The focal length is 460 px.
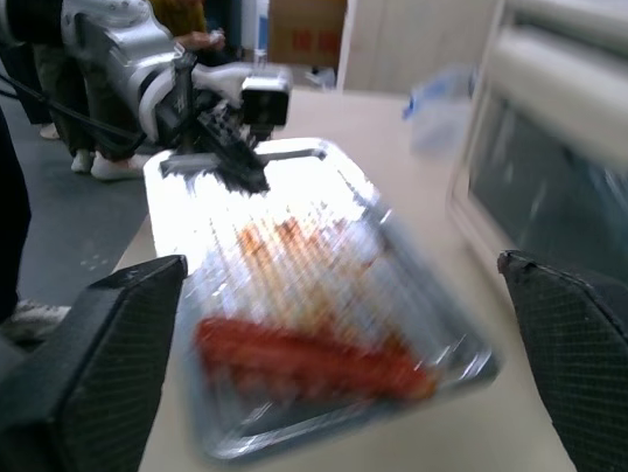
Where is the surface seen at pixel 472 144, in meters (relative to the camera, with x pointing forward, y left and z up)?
(0.362, -0.126, 0.073)

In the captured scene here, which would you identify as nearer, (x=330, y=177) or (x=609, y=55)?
(x=609, y=55)

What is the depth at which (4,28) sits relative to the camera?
1.212 ft

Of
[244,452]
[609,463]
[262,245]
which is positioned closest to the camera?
[609,463]

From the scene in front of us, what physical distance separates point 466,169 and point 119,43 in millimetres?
293

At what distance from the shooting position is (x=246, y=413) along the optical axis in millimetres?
215

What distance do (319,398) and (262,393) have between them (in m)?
0.027

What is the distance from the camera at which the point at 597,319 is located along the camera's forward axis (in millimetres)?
69

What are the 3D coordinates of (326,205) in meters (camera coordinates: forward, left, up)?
(0.373, -0.010, 0.025)

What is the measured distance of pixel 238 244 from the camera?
12.83 inches

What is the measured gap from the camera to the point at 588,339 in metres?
0.070

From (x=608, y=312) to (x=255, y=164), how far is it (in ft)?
1.013

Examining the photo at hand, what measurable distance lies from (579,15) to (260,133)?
0.773ft

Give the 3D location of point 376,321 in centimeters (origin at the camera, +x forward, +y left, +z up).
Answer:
(28.3, -3.8, -5.3)

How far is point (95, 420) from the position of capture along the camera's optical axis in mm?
62

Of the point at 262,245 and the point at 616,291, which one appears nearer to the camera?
the point at 616,291

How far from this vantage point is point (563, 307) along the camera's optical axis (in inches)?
3.05

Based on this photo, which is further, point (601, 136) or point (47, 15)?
point (47, 15)

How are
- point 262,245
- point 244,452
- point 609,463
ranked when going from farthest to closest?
point 262,245
point 244,452
point 609,463

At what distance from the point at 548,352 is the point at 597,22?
0.740ft

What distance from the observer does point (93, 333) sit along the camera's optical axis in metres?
0.065

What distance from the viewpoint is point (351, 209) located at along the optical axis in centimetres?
37.6

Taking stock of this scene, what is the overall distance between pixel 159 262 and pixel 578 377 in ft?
0.266
